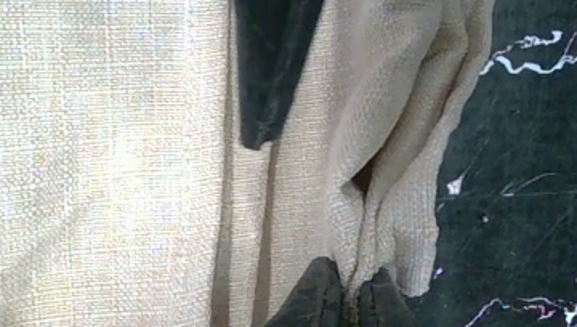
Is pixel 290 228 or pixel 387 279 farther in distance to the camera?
pixel 290 228

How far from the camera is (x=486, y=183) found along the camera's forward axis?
195 mm

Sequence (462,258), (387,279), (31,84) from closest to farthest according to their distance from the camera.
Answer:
(387,279) → (31,84) → (462,258)

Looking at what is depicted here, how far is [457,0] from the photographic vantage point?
0.151 m

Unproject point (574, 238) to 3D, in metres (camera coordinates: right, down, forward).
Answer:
(0.088, 0.023, 0.205)

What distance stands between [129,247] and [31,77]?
0.042 meters

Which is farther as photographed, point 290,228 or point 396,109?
point 290,228

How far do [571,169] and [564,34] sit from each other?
0.131 ft

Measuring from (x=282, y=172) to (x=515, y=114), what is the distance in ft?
0.244

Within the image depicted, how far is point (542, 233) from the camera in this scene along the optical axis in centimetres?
20.2

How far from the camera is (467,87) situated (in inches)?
5.78

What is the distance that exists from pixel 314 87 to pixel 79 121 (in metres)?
0.052

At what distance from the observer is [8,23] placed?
5.94 inches

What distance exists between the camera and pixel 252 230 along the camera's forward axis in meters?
0.166

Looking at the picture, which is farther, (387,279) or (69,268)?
(69,268)

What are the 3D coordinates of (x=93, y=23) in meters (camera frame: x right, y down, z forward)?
(-0.041, -0.030, 0.155)

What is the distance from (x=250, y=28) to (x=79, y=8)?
0.084 m

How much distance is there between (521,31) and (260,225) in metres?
0.092

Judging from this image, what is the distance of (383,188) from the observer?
13.9cm

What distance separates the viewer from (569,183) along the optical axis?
201mm

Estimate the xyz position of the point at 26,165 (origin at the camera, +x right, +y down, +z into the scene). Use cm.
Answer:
(-5.6, 0.1, 15.6)

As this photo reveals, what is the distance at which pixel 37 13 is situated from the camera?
0.152 meters

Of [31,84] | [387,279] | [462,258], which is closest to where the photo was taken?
[387,279]
